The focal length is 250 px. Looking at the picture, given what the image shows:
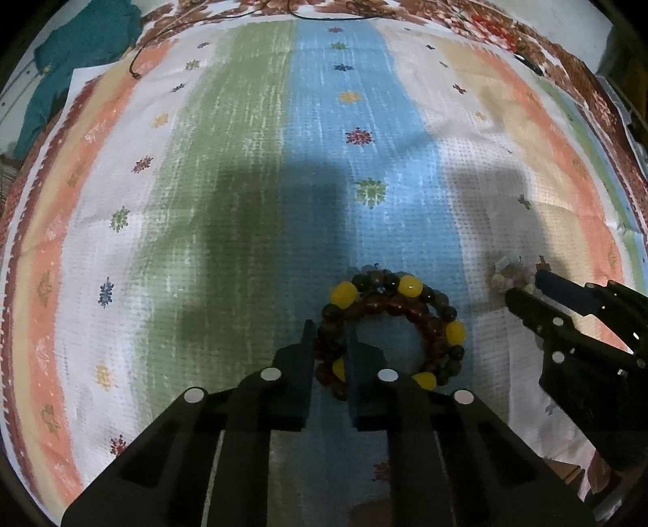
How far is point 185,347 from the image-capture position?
0.121m

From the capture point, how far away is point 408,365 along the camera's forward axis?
129 millimetres

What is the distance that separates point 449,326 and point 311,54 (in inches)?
12.11

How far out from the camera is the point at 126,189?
0.495 ft

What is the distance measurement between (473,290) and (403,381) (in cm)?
9.8

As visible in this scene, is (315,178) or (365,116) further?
(365,116)

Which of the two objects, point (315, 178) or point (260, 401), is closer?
point (260, 401)

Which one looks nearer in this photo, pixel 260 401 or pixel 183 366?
pixel 260 401

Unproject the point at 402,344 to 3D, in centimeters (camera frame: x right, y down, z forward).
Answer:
(4.2, 4.3, 13.2)

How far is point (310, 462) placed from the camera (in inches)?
4.25

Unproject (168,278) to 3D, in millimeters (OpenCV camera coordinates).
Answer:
(-99, 7, 132)

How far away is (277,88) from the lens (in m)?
0.189

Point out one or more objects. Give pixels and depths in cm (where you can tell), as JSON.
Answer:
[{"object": "thin black cord", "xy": [233, 16]}, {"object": "striped cloth", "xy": [251, 170], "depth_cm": 15.9}, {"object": "pale bracelet", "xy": [510, 276]}, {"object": "teal cloth", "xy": [84, 53]}]

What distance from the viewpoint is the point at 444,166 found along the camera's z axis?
16.4 cm

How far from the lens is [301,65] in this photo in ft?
0.664

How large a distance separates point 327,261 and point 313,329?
0.045 m

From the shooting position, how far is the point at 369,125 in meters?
0.176

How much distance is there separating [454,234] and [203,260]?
6.33 inches
